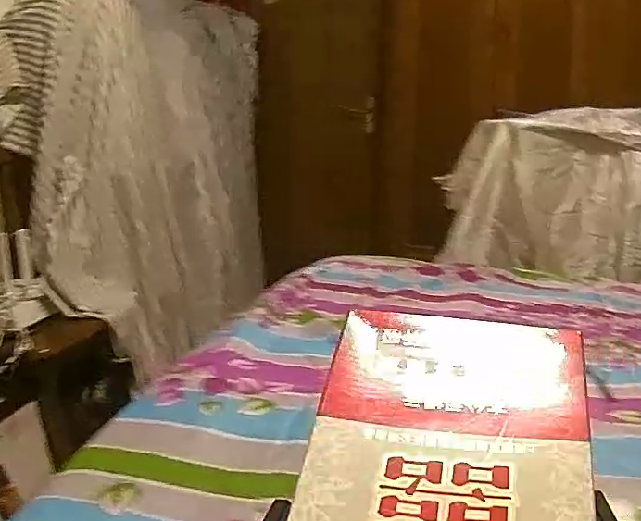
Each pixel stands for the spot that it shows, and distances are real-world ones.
Quick check: how far is pixel (272,365) from pixel (69,225)? Roughly is fine. -> 880 millimeters
Calculate the distance from pixel (201,154) to pixel (415,459). Roughly is fine. -> 1884 millimeters
Estimate depth: pixel (415,459). Roughly is fine. -> 100 millimeters
If I drew a straight line from pixel (60,404) to pixel (97,30), how long would it be? Roughly is fine. -> 960 millimeters
